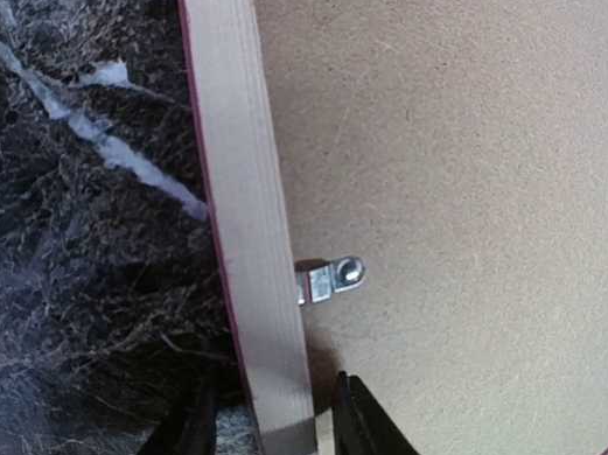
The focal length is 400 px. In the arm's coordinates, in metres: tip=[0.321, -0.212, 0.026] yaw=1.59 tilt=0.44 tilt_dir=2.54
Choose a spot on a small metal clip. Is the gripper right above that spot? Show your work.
Small metal clip: pixel (336, 275)
Spot straight below the gripper: (271, 389)
Error right in the picture ≈ 0.021 m
Error up in the picture ≈ 0.029 m
Picture right, in the arm's axes = (cos(yaw), sin(yaw)) = (cos(1.59), sin(1.59)) = (-0.019, 1.000)
Picture up, in the arm's axes = (-sin(yaw), cos(yaw)) = (-1.000, -0.019)
Move = error right * picture right + error up * picture up = 0.021 * (-0.019, 1.000) + 0.029 * (-1.000, -0.019) = (-0.029, 0.020) m
New position = tip + move = (0.321, -0.212) + (-0.029, 0.020) = (0.292, -0.192) m
Length of the move = sqrt((-0.029)^2 + 0.020^2) = 0.035 m
Lined up (within 0.02 m)? 0.035 >= 0.02, so no
